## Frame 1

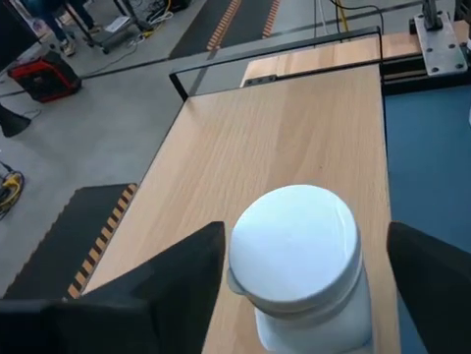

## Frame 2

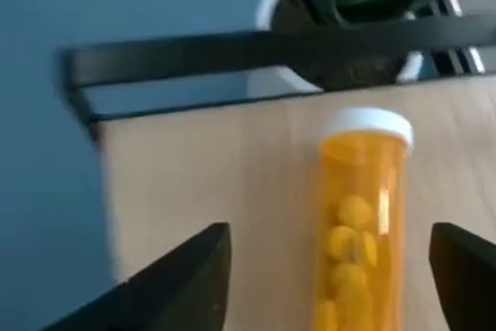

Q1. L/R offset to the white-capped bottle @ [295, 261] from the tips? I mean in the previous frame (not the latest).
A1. 0.5 cm left.

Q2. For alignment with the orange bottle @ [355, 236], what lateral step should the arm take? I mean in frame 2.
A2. Around 0.4 cm right.

